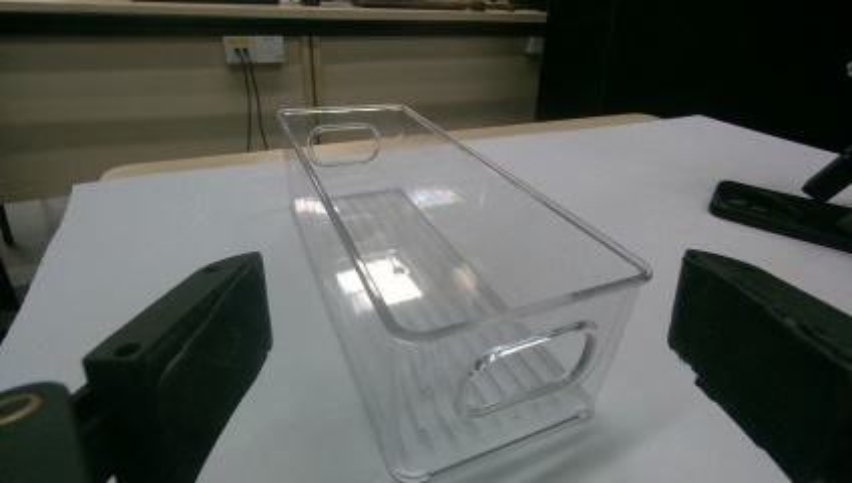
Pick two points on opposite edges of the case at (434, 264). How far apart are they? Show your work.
Real span ≈ 13.3 cm
Edges: (328, 304), (569, 214)
Span in pixels = √((569 − 328)² + (304 − 214)²) = 257 px
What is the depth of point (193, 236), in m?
0.312
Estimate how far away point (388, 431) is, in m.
0.156
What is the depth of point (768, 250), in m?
0.327
